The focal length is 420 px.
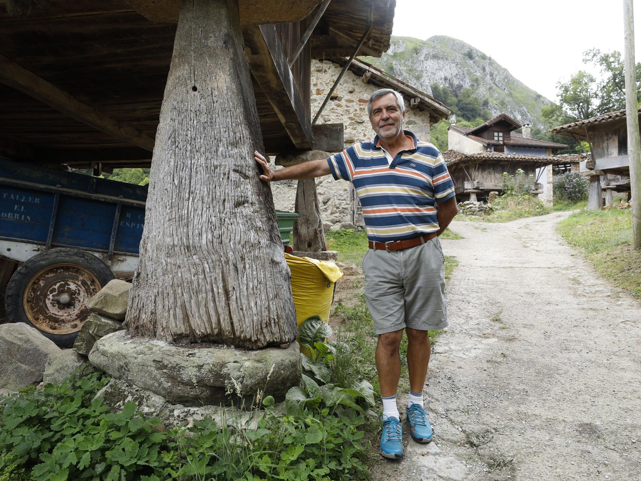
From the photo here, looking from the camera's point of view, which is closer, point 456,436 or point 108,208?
point 456,436

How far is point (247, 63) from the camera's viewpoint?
8.04ft

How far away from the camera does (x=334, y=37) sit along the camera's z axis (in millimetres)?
6018

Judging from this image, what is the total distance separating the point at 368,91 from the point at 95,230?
29.4 feet

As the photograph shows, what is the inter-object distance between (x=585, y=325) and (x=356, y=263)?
405cm

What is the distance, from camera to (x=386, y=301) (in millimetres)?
2247

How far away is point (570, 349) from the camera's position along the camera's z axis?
3684 millimetres

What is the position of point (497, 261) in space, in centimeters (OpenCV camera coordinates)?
(356, 41, 852)

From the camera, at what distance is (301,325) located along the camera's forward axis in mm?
2814

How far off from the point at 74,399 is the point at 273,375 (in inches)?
38.8

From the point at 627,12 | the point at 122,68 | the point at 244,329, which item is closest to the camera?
the point at 244,329

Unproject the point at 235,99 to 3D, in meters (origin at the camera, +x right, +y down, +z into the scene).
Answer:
(-0.46, -0.76, 2.24)

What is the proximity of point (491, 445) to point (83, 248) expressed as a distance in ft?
14.8

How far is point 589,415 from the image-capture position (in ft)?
8.21

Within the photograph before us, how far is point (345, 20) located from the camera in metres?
5.45

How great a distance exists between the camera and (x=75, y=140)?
246 inches

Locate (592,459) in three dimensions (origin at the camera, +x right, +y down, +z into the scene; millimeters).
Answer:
(1318, 1062, 2076)

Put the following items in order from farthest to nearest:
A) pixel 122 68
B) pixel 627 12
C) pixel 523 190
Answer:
1. pixel 523 190
2. pixel 627 12
3. pixel 122 68

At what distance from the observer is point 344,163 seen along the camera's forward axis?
236cm

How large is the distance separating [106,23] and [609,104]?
1642 inches

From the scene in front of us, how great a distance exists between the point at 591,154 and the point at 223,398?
61.4 feet

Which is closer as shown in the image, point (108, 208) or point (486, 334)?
point (486, 334)

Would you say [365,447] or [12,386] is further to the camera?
[12,386]
